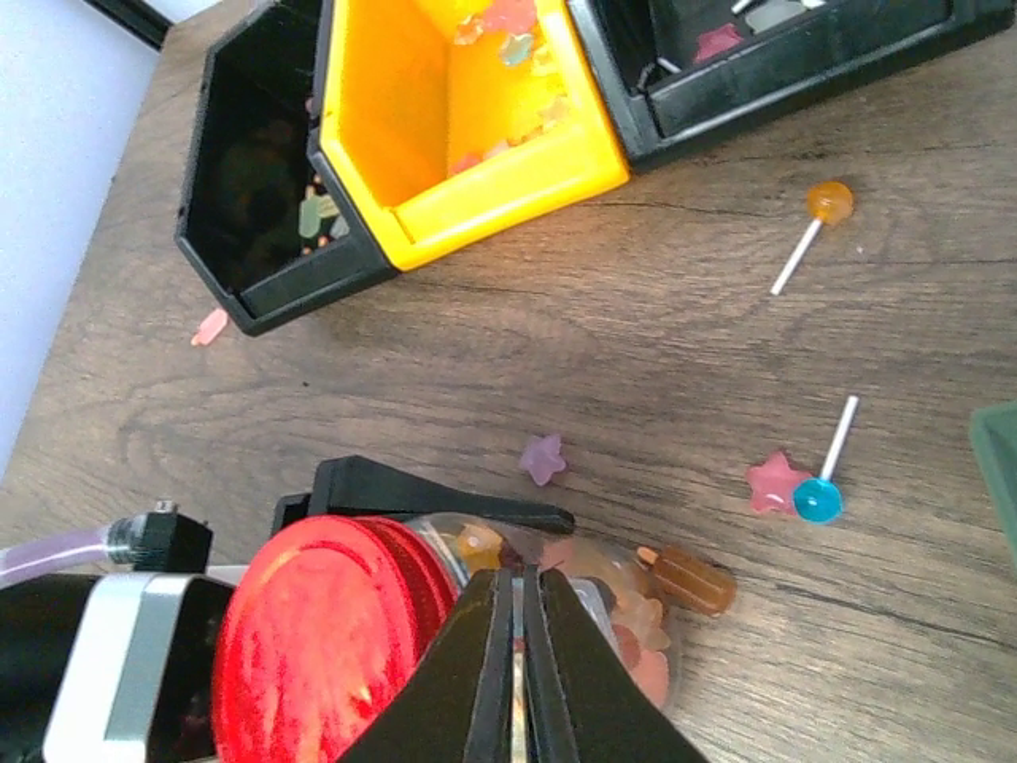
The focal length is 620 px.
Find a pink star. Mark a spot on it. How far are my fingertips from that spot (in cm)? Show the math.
Where the fingertips would meet: pixel (515, 605), depth ≈ 9.5 cm
Pink star: pixel (774, 480), depth ≈ 20.6 cm
Ahead = object depth - fingertip depth = 20.6 - 9.5 = 11.1 cm
Right of the fingertips ≈ 8.8 cm
Down from the fingertips ≈ -0.1 cm
Total distance = √(ahead² + right² + down²) = √(11.1² + 8.8² + (-0.1)²) = 14.2 cm
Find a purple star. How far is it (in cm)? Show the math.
Location: (542, 460)
Opposite edges: (537, 438), (547, 481)
Apparent span = √((547 - 537)² + (481 - 438)²) = 44 px
Real span ≈ 1.9 cm
Distance = focal length · real span / apparent span = 620 · 1.9 / 44 = 26.8 cm
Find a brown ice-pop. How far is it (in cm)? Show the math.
Location: (701, 587)
Opposite edges: (638, 555), (732, 602)
Apparent span = √((732 - 638)² + (602 - 555)²) = 105 px
Real span ≈ 3.5 cm
Distance = focal length · real span / apparent span = 620 · 3.5 / 105 = 20.7 cm
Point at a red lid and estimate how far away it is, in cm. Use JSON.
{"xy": [337, 611], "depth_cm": 12.2}
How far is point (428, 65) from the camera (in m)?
0.346
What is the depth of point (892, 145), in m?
0.216
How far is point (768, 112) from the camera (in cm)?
21.6
